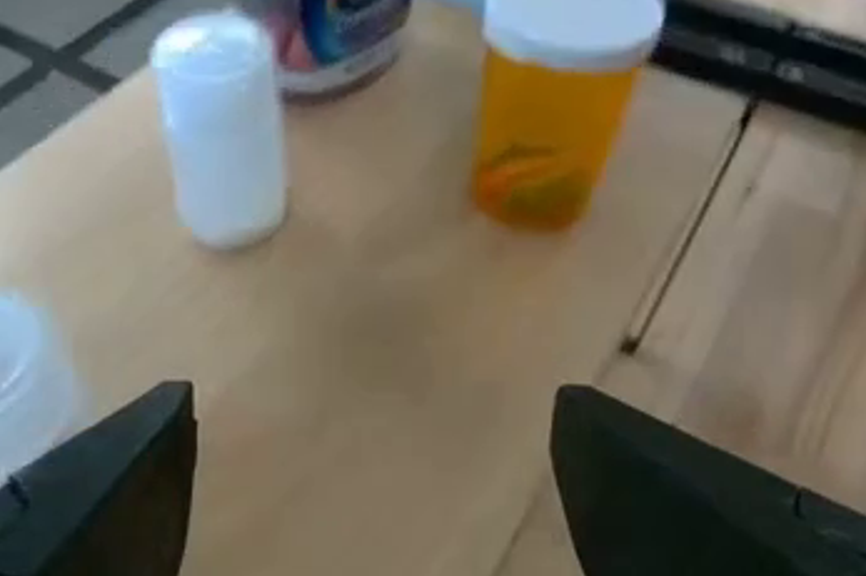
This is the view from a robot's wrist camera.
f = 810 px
**From the camera's view, the space between the orange bottle at (575, 13) and the small white bottle at (215, 48) lies on which side of the orange bottle at (575, 13), left or right?**
Left.

**Going straight to the orange bottle at (575, 13) from the small white bottle at (215, 48), does the wrist move toward the image's left or right side?**
Right.

